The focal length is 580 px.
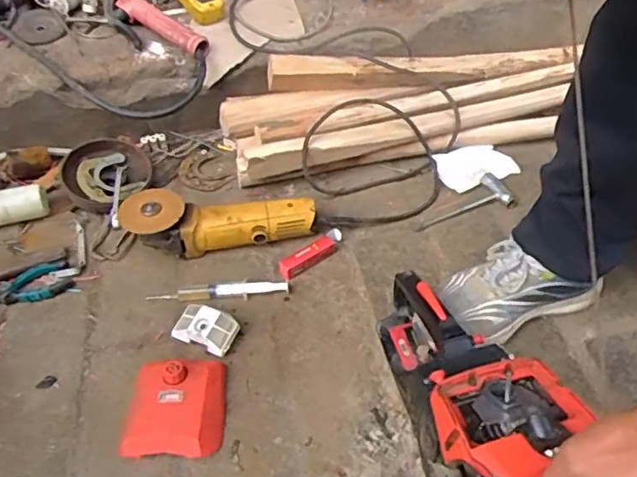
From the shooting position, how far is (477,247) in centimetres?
89.1

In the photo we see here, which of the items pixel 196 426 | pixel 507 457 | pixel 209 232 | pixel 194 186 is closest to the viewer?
pixel 507 457

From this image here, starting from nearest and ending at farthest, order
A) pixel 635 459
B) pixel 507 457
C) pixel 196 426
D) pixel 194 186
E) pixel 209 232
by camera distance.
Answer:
pixel 635 459
pixel 507 457
pixel 196 426
pixel 209 232
pixel 194 186

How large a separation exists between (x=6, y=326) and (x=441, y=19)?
911mm

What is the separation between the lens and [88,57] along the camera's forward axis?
3.438 ft

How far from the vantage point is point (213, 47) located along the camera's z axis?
1032 mm

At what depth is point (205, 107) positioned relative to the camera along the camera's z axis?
1125 mm

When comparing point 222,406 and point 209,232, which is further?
point 209,232

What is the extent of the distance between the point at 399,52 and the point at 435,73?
7.8 centimetres

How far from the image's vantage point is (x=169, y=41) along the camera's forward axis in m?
1.04

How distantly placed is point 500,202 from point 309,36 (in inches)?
18.04

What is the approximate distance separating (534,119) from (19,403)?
940 mm

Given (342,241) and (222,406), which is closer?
(222,406)

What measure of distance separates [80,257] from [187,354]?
0.27 meters

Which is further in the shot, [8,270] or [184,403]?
[8,270]

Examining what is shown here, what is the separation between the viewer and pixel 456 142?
1026 mm

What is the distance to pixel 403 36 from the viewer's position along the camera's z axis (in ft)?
3.56

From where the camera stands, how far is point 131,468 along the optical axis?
2.133 ft

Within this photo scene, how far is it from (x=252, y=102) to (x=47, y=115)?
0.38 metres

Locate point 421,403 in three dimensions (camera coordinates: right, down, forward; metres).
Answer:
(0.110, 0.176, 0.614)

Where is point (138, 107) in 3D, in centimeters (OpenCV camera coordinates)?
(-31.9, -23.3, 102.3)

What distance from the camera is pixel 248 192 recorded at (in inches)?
39.35

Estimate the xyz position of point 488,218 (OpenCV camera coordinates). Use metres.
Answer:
(0.271, -0.032, 0.926)
